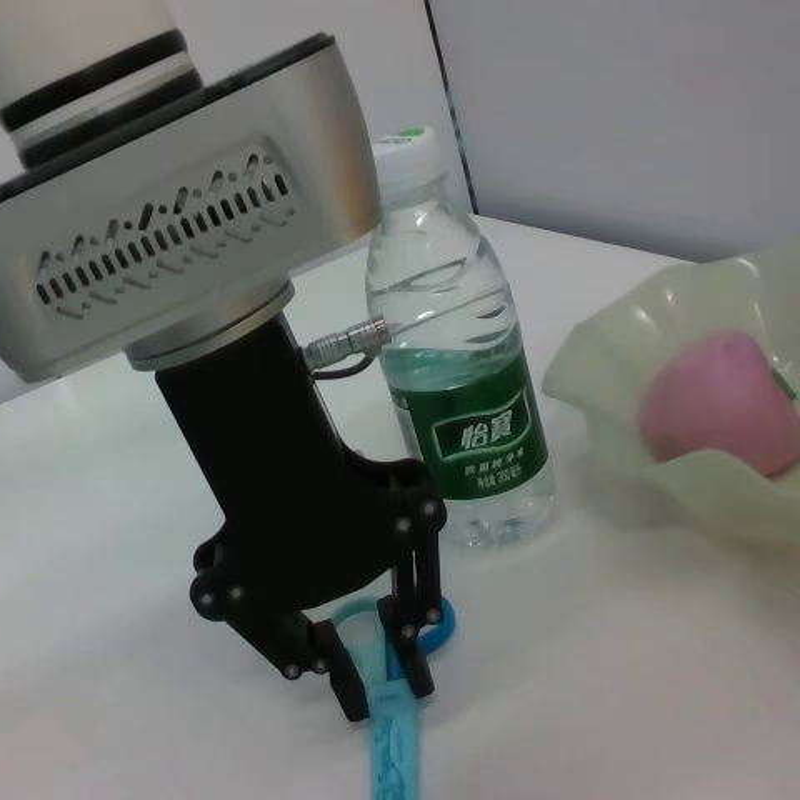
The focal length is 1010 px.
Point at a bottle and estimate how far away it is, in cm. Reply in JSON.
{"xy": [459, 365], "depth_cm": 40.3}
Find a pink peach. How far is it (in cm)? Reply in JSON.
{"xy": [727, 400], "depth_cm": 41.1}
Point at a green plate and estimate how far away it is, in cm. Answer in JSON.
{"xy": [615, 359], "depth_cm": 47.2}
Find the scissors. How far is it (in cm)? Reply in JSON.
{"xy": [392, 749], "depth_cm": 34.9}
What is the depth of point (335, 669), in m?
0.354
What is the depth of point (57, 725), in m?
0.429
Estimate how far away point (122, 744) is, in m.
0.406
